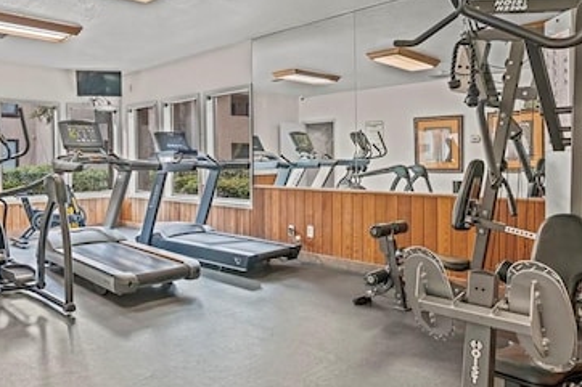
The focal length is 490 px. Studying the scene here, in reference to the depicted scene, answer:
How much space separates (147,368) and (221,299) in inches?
57.6

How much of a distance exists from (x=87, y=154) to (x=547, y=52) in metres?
4.09

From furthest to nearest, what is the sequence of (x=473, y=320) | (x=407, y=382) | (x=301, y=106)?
(x=301, y=106)
(x=407, y=382)
(x=473, y=320)

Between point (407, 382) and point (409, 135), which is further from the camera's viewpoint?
point (409, 135)

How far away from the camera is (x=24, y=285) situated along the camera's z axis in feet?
13.6

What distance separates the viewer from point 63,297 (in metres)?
4.23

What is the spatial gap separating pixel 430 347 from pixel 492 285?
6.27 ft

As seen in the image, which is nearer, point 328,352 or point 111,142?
point 328,352

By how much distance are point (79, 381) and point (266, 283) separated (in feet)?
7.89

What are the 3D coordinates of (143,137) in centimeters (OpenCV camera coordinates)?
(-266, -101, 845)

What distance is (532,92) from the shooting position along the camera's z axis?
3181 mm

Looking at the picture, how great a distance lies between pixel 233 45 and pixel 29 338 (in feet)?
14.8

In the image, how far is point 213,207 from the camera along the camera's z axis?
691cm

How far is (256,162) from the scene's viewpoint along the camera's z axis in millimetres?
6252

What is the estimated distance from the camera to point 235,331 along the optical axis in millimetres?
3558

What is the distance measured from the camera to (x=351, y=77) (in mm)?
5430

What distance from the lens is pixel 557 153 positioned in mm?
3464

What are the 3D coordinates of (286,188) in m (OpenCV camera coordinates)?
(-0.08, -0.07, 6.02)

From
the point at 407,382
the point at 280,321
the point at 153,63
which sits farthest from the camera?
the point at 153,63

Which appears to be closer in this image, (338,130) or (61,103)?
(338,130)

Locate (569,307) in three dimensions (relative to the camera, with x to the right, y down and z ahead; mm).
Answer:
(747, 304, 1490)

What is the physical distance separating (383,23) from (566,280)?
3.46 metres

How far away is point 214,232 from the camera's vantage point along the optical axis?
245 inches
